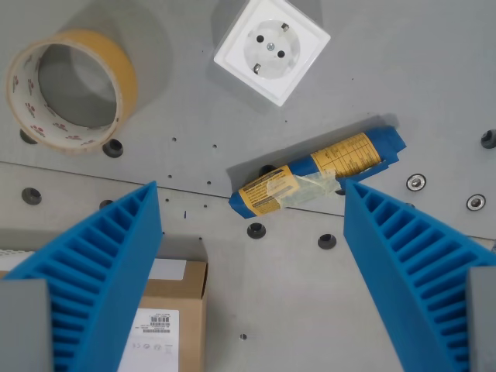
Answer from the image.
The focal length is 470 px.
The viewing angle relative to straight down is 25 deg.
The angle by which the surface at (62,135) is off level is 89 deg.
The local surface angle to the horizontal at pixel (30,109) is 88 deg.
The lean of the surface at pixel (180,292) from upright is 3 deg.
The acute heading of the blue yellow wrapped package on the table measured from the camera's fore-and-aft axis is 66 deg.
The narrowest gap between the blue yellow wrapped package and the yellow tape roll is 4.2 inches.
